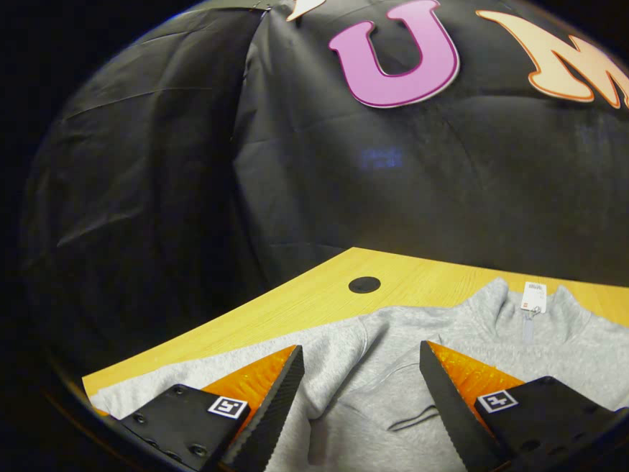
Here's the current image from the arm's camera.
range offset the table near (290,310) behind the sweatshirt near (376,415) - 24 cm
lens-to-white tag near (535,297) distance - 20 cm
the sleeve near (397,396) depth value - 14 cm
viewer distance to the point at (300,278) - 48 cm
